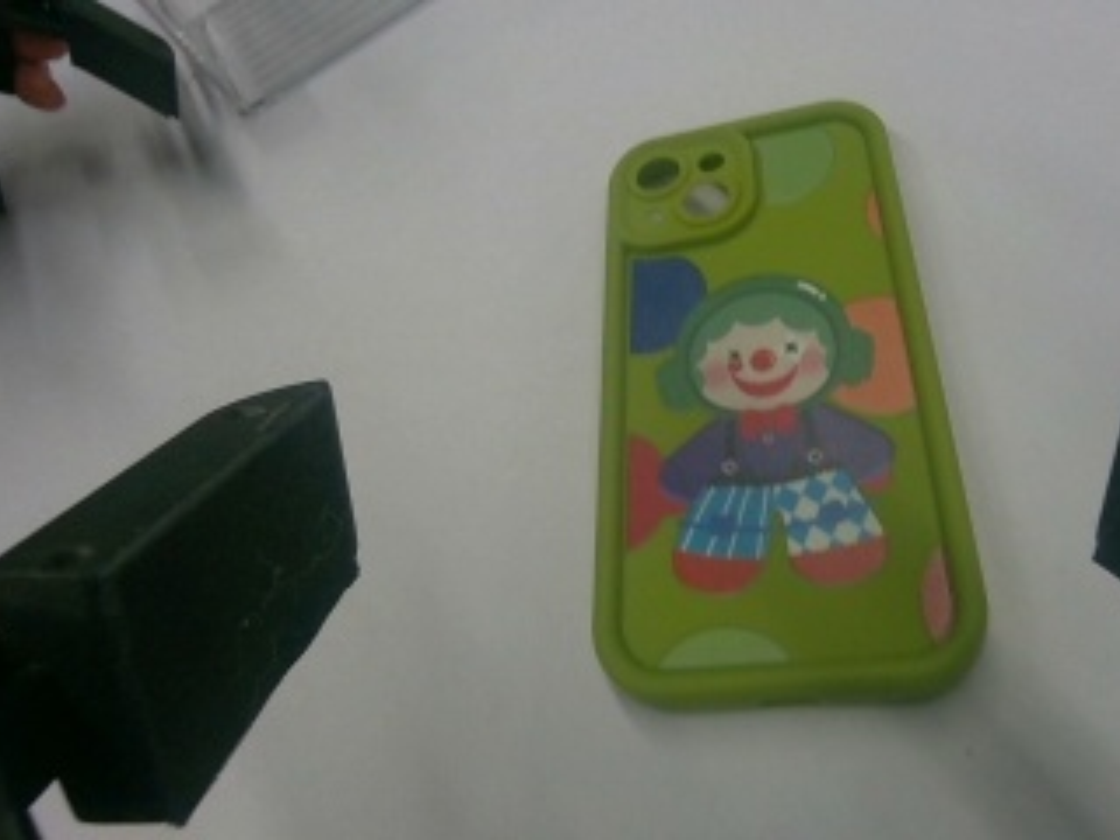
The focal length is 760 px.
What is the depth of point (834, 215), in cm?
18.7
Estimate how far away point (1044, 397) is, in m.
0.164
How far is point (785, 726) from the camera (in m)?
0.146
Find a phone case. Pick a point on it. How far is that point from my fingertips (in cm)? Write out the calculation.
Where the fingertips would meet: pixel (731, 464), depth ≈ 11.2 cm
Phone case: pixel (789, 568), depth ≈ 14.9 cm
Forward = object depth − fingertip depth = 14.9 − 11.2 = 3.7 cm
Right of the fingertips ≈ 1.4 cm
Down from the fingertips ≈ 2.3 cm
Distance = √(forward² + right² + down²) = √(3.7² + 1.4² + 2.3²) = 4.6 cm
